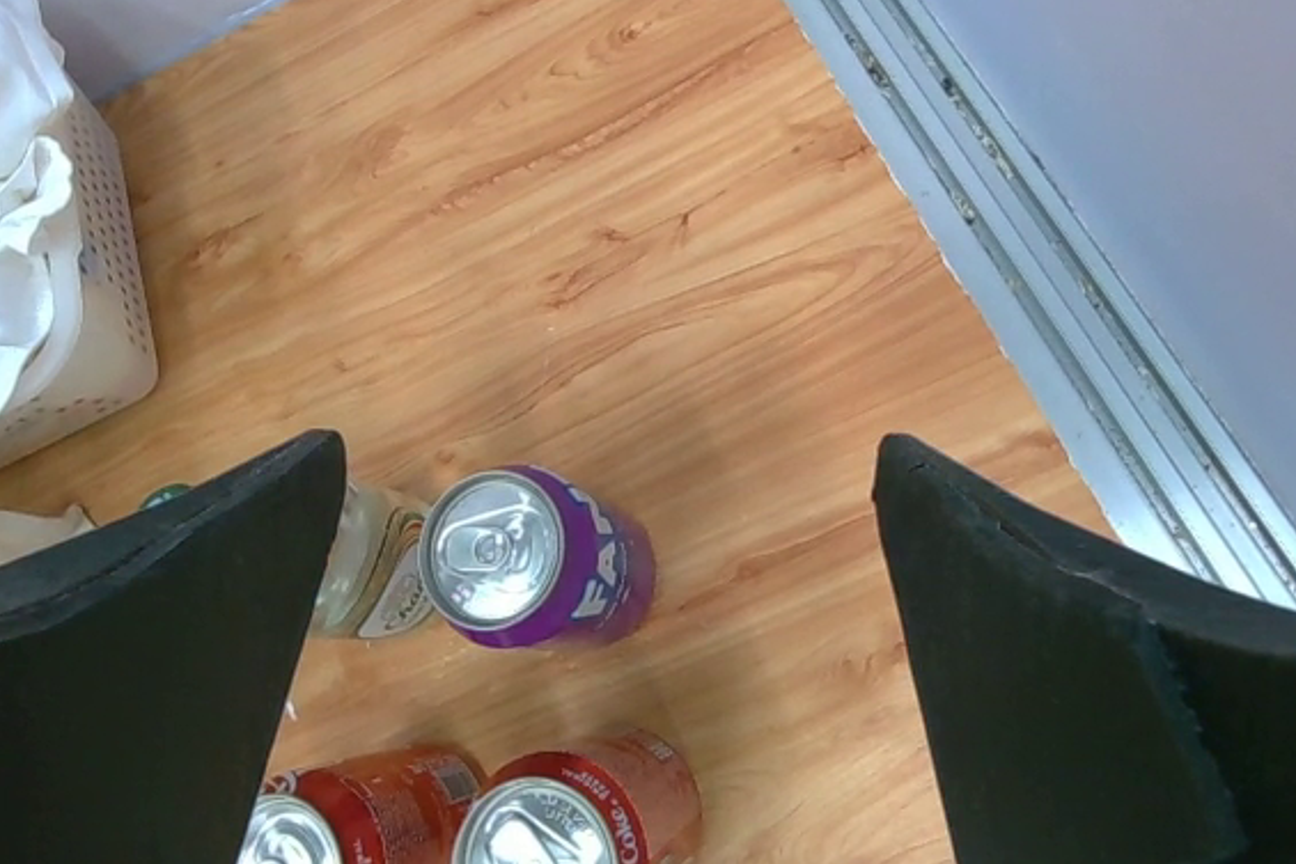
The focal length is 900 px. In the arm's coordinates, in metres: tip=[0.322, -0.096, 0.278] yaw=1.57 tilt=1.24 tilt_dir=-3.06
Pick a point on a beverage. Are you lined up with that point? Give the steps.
Beverage: pixel (597, 817)
Where the gripper would land if it went straight down: (770, 595)
Gap right in the image ~ -0.044 m
Gap up in the image ~ -0.074 m
Image right, in the arm's axes = (cos(yaw), sin(yaw)) = (cos(1.57), sin(1.57)) = (0.001, 1.000)
Image up, in the arm's axes = (-sin(yaw), cos(yaw)) = (-1.000, 0.001)
Move = gap right * image right + gap up * image up = -0.044 * (0.001, 1.000) + (-0.074) * (-1.000, 0.001) = (0.074, -0.044) m
Target = tip + move = (0.322, -0.096) + (0.074, -0.044) = (0.396, -0.140) m
Distance to move = sqrt(0.074**2 + (-0.044)**2) = 0.086 m
Lined up (within 0.02 m)? 0.086 >= 0.02, so no
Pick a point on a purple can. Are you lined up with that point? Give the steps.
Purple can: pixel (531, 562)
Where the gripper would land if it went straight down: (770, 595)
Gap right in the image ~ -0.069 m
Gap up in the image ~ 0.002 m
Image right, in the arm's axes = (cos(yaw), sin(yaw)) = (cos(1.57), sin(1.57)) = (0.001, 1.000)
Image up, in the arm's axes = (-sin(yaw), cos(yaw)) = (-1.000, 0.001)
Move = gap right * image right + gap up * image up = -0.069 * (0.001, 1.000) + 0.002 * (-1.000, 0.001) = (-0.002, -0.069) m
Target = tip + move = (0.322, -0.096) + (-0.002, -0.069) = (0.320, -0.165) m
Distance to move = sqrt((-0.002)**2 + (-0.069)**2) = 0.069 m
Lined up (within 0.02 m)? 0.069 >= 0.02, so no
